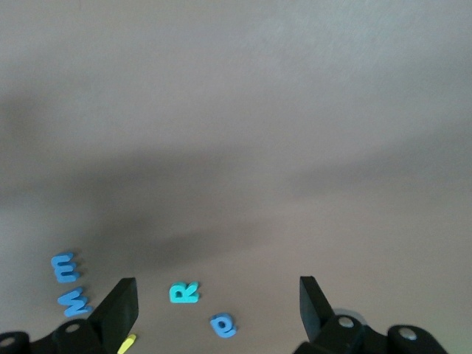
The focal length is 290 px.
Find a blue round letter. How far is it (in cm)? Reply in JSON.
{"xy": [223, 324], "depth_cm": 36.3}
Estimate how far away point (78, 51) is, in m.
0.283
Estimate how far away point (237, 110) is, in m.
0.294
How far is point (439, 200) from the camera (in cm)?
31.4
